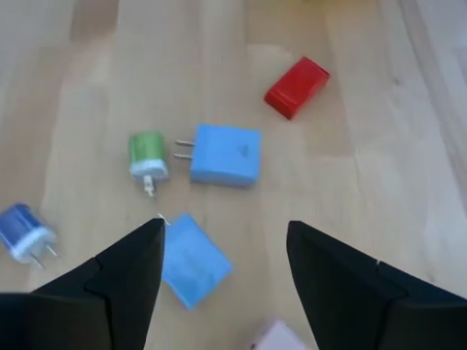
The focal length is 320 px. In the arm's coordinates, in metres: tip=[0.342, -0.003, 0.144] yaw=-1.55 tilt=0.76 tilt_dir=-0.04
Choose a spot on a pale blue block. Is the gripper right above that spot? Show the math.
Pale blue block: pixel (196, 266)
Going straight down, the gripper lands at: (200, 275)
Gap right in the picture: about -0.003 m
Gap up in the picture: about 0.006 m
Picture right, in the arm's axes = (cos(yaw), sin(yaw)) = (cos(-1.55), sin(-1.55)) = (0.021, -1.000)
Picture up, in the arm's axes = (-sin(yaw), cos(yaw)) = (1.000, 0.021)
Move = gap right * picture right + gap up * picture up = -0.003 * (0.021, -1.000) + 0.006 * (1.000, 0.021) = (0.006, 0.003) m
Goal = tip + move = (0.342, -0.003) + (0.006, 0.003) = (0.348, 0.000) m
Length of the move = sqrt(0.006^2 + 0.003^2) = 0.007 m
Lined up (within 0.02 m)? 0.007 < 0.02, so yes
